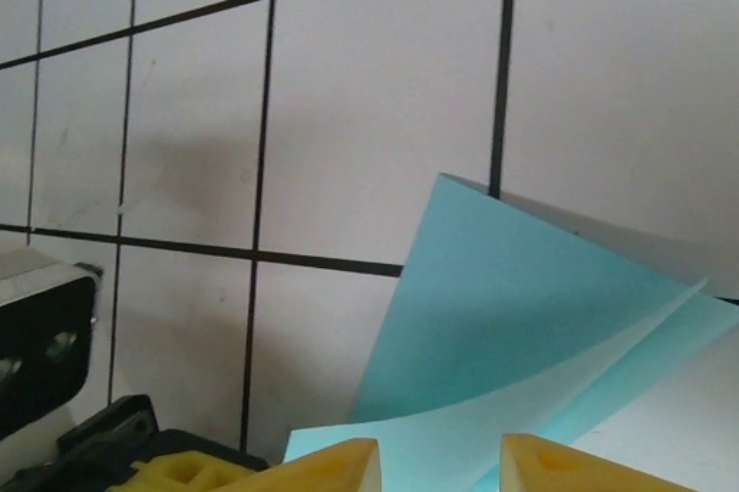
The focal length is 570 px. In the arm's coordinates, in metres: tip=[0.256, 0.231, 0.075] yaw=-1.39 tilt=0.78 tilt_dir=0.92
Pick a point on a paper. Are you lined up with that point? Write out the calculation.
Paper: pixel (523, 329)
Spot straight below the gripper: (575, 406)
Offset right in the image ≈ -0.014 m
Offset up in the image ≈ 0.020 m
Image right, in the arm's axes = (cos(yaw), sin(yaw)) = (cos(-1.39), sin(-1.39)) = (0.180, -0.984)
Image up, in the arm's axes = (-sin(yaw), cos(yaw)) = (0.984, 0.180)
Move = offset right × image right + offset up × image up = -0.014 × (0.180, -0.984) + 0.020 × (0.984, 0.180) = (0.017, 0.017) m
Goal = tip + move = (0.256, 0.231) + (0.017, 0.017) = (0.273, 0.248) m
Distance to move = √(0.017² + 0.017²) = 0.024 m
Lined up (within 0.02 m)? 0.024 ≥ 0.02, so no
